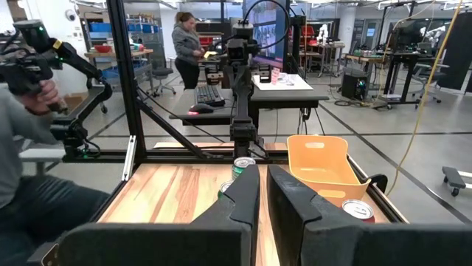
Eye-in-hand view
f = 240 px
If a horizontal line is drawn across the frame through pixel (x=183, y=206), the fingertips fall above it.
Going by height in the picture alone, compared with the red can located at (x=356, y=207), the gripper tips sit higher.
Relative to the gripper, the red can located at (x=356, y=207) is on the right.
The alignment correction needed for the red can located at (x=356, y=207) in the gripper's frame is 21.0 cm to the right and 23.3 cm down.
